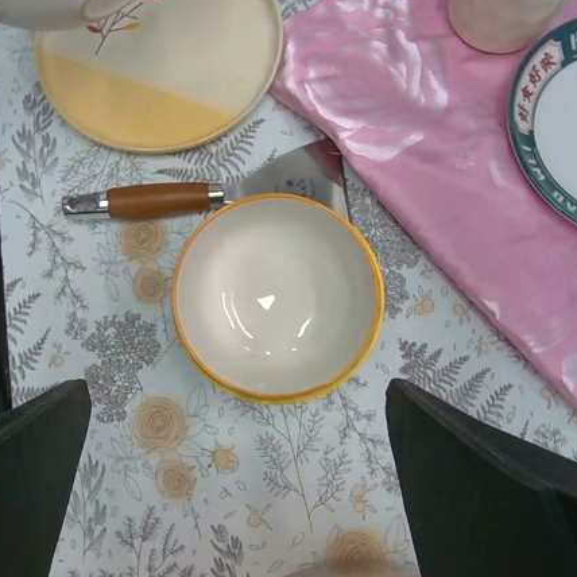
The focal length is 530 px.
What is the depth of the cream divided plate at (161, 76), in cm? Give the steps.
True size ~ 19.7 cm
Opposite edges: (38, 73), (274, 73)
Size in the image = 274 - 38 = 236 px
Distance from the camera = focal length * true size / size in the image = 530 * 19.7 / 236 = 44.2 cm
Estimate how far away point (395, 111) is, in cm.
41.2
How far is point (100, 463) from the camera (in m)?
0.39
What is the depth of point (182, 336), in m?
0.29
